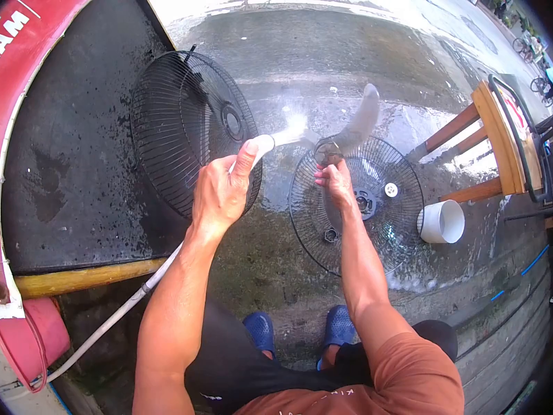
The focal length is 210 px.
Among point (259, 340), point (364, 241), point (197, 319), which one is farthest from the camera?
point (259, 340)

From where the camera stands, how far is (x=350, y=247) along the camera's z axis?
433mm

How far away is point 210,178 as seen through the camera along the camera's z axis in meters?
0.27

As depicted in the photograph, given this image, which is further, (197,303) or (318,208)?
(318,208)

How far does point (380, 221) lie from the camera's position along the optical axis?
0.70 m

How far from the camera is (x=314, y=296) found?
26.80 inches

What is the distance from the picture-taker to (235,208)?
277mm

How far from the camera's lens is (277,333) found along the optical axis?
0.65 meters

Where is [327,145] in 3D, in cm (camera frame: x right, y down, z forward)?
(13.7, -16.4, 53.8)

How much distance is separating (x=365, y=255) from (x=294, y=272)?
0.33 m

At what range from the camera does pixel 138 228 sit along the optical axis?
1.004ft

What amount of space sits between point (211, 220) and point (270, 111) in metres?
0.65

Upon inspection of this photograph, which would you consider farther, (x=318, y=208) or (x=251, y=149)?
(x=318, y=208)

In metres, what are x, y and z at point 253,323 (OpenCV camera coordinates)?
(-0.069, 0.378, 0.616)

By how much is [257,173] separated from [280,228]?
20.2 cm

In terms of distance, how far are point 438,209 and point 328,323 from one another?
0.53m

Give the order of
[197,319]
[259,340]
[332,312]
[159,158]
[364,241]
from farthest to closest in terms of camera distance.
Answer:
[332,312] → [259,340] → [364,241] → [159,158] → [197,319]

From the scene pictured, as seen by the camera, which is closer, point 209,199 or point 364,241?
point 209,199

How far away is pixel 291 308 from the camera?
674mm

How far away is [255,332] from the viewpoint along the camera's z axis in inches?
23.47

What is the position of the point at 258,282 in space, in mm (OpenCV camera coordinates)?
(-58, 252, 686)

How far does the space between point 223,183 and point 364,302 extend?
0.34 metres

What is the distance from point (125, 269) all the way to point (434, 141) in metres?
1.15
